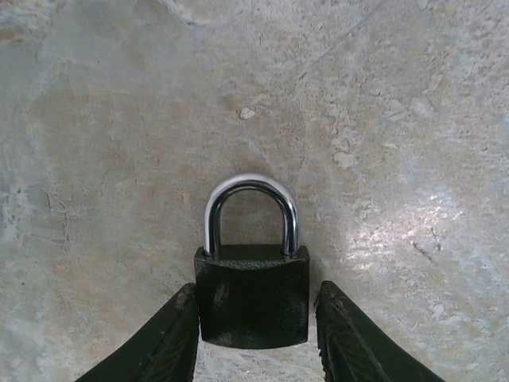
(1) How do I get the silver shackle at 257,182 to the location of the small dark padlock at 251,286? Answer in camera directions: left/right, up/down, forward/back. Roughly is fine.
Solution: Left 0 centimeters / down 3 centimeters / forward 0 centimeters.
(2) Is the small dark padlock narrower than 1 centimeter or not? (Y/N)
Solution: N.
